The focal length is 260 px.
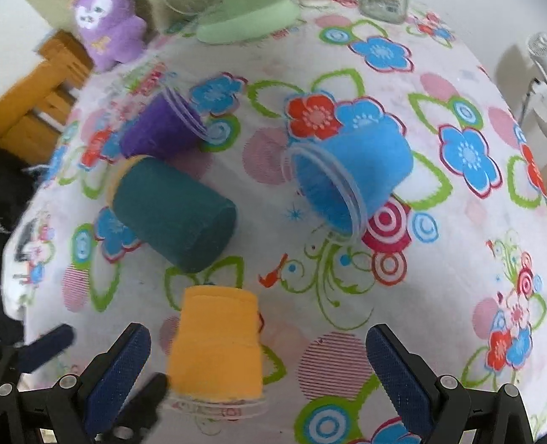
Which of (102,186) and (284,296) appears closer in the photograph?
(284,296)

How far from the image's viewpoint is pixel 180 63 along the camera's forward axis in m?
0.33

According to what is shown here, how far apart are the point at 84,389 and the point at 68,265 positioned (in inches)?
10.96

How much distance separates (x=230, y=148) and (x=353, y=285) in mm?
171

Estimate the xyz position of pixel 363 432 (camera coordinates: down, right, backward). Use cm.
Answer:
(16.3, 7.6, -14.7)

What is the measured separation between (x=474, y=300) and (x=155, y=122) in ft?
1.05

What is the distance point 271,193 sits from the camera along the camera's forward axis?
0.741 feet

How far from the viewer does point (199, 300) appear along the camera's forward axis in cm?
16.0

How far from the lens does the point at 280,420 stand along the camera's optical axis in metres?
0.16

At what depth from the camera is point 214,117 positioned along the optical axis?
26.9cm

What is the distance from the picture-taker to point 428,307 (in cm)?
17.2

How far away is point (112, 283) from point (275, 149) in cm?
21.4

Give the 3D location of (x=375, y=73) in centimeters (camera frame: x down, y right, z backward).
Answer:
(-18.0, 12.2, -25.6)

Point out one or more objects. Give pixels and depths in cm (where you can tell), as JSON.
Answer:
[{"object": "floral tablecloth", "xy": [407, 276], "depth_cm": 18.4}, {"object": "purple cup", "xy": [157, 128], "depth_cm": 20.8}, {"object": "purple plush toy", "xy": [103, 22]}, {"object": "yellow cup", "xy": [218, 347], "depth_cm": 14.0}, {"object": "teal cup", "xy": [175, 211], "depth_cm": 17.6}, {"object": "blue cup", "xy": [352, 174], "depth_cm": 14.5}]

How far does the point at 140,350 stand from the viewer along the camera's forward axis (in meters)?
0.09

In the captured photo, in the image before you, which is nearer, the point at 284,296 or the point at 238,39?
the point at 284,296

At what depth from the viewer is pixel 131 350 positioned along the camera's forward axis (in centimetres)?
8.2

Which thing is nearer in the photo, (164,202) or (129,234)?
(164,202)
